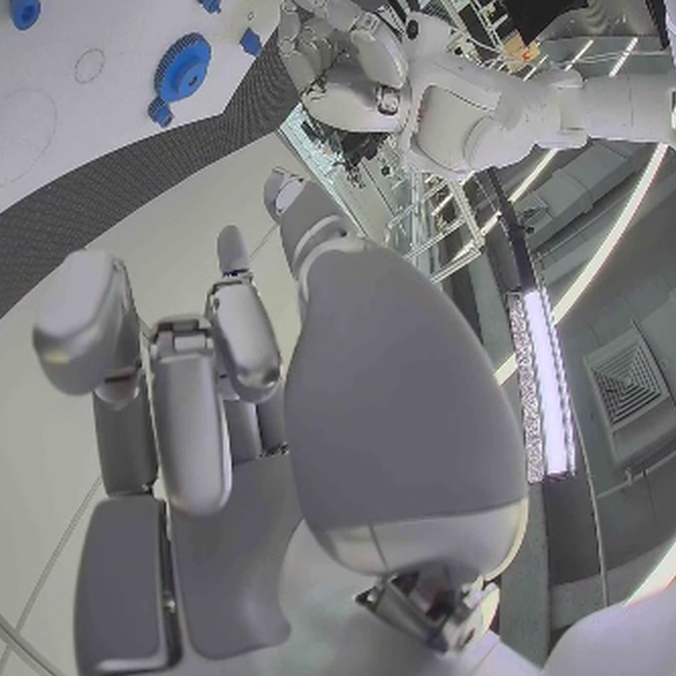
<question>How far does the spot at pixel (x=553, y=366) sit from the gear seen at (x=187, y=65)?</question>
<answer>Roughly 31.3 in.</answer>
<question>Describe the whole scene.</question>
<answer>A large robotic hand with grey and silver fingers fills the middle of the view, and a second white robot arm with a hand reaches in at the top. Blue plastic parts, including a toothed wheel, are on a white surface at the upper left. The right side shows an indoor ceiling with bright strip lights, ducts and a square vent.</answer>
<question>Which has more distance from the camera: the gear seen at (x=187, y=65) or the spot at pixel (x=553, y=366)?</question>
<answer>The spot at pixel (x=553, y=366) is the farther one.</answer>
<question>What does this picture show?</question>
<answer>A close-up of a grey and silver robotic hand, with another robot arm and hand behind it and some blue parts on a white surface.</answer>
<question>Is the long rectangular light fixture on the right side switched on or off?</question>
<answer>Switched on</answer>
